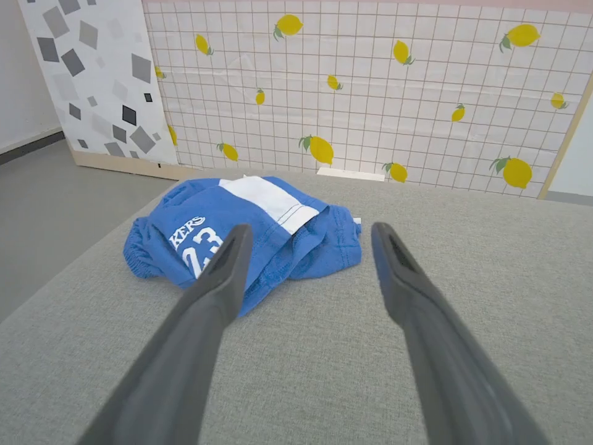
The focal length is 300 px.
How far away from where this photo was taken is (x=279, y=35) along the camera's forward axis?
2.671ft

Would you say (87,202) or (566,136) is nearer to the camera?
(566,136)

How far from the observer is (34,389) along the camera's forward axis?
0.217 m

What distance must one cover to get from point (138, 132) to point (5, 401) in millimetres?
1117

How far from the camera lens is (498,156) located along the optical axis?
835mm

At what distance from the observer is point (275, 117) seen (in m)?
0.957

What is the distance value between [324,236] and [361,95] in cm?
68.3

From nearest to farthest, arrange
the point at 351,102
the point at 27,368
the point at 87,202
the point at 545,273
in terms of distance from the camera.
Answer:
1. the point at 27,368
2. the point at 545,273
3. the point at 351,102
4. the point at 87,202

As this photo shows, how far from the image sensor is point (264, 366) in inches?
8.85

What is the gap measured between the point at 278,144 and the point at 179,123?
377 millimetres

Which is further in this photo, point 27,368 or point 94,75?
point 94,75

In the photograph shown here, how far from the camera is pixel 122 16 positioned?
89.5 cm

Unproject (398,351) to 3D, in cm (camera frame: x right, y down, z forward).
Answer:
(7.8, 9.8, 23.0)

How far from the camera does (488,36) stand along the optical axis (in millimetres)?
691

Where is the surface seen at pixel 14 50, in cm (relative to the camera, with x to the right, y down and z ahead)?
(-131.2, -79.9, 130.9)

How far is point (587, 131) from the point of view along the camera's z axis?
2.858ft

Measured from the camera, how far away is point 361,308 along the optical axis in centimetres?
26.2

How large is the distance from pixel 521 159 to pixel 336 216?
787 mm

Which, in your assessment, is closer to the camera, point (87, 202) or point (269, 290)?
point (269, 290)

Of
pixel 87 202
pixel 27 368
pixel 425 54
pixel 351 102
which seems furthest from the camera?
pixel 87 202

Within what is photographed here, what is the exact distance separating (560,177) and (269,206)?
1.137 metres

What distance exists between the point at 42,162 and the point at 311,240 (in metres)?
1.728

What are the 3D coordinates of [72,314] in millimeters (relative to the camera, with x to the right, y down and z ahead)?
(-204, 84, 273)
